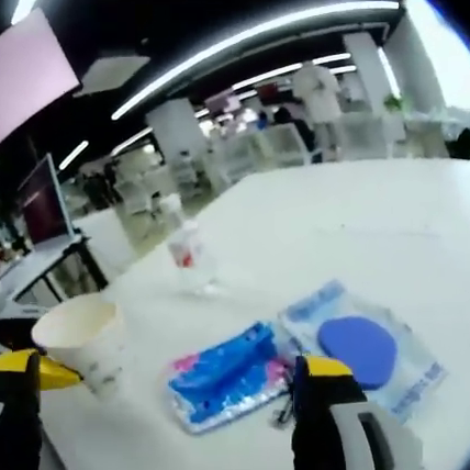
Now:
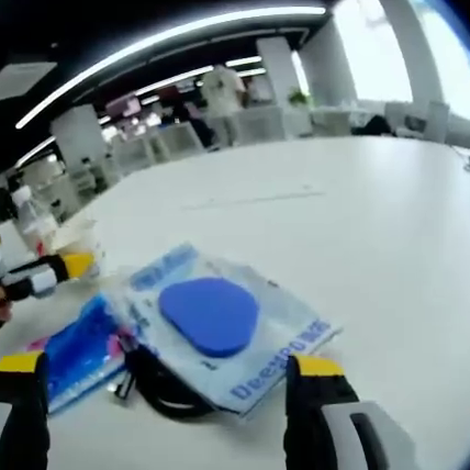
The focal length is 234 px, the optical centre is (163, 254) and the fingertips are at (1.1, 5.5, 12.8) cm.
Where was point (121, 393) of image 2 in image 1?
[283, 419]
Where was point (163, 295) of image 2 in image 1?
[321, 330]
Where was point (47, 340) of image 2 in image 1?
[198, 358]
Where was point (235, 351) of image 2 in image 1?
[380, 385]
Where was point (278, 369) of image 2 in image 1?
[411, 402]
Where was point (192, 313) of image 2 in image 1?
[348, 349]
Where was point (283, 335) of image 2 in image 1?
[413, 373]
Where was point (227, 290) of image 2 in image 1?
[374, 330]
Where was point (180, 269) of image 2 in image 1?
[330, 305]
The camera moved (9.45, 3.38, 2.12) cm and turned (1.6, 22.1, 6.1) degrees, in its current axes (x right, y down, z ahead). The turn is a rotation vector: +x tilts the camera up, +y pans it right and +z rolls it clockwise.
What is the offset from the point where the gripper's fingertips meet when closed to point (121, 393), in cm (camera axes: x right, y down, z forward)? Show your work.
Match in image 1: (283, 419)
Lens distortion: too large to triangulate
Estimated depth ~ 16.1 cm
Right of the camera ~ -3.4 cm
Down from the camera ~ 11.1 cm
From the fingertips = (right, down, depth) - fingertips = (-3.4, 11.1, 16.1) - (1.1, 5.5, 12.8) = (-4.5, 5.6, 3.3) cm
Would the fingertips close on that exact spot? no
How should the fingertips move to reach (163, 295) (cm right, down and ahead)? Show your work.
Match in image 1: (321, 330)
Lens distortion: too large to triangulate
Estimated depth ~ 23.5 cm
Right of the camera = (x - centre x) * depth / focal length = (163 - 163) * 23.5 / 234 = 0.0 cm
Down from the camera = (y - centre y) * depth / focal length = (295 - 254) * 23.5 / 234 = 4.1 cm
From the fingertips = (right, down, depth) - fingertips = (0.0, 4.1, 23.5) - (1.1, 5.5, 12.8) = (-1.1, -1.4, 10.7) cm
Would the fingertips close on that exact spot? no
